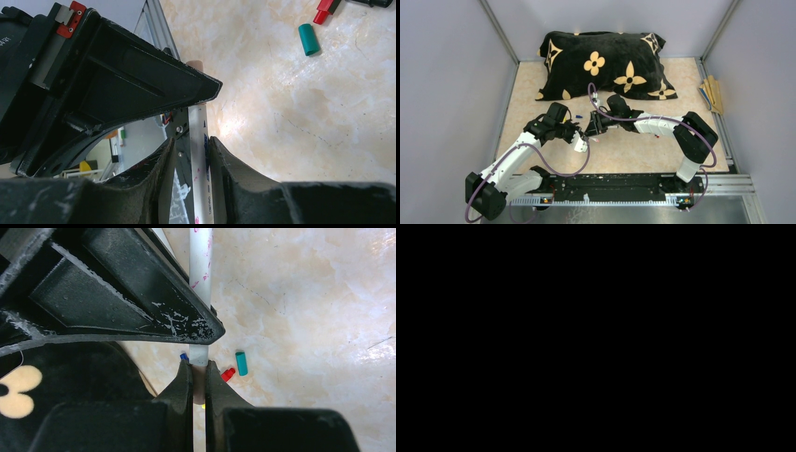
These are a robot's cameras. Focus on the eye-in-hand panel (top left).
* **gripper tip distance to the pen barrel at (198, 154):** 1.5 centimetres
